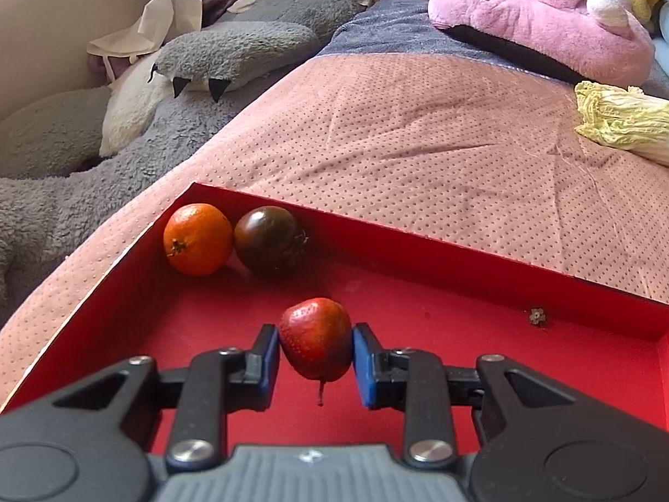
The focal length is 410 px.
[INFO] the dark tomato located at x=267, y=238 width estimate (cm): 3.8
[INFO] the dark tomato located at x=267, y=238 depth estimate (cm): 21.5
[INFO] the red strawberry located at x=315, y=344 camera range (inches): 5.3
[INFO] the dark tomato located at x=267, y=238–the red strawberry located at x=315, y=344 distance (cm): 9.1
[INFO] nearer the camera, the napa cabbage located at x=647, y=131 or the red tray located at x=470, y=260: red tray
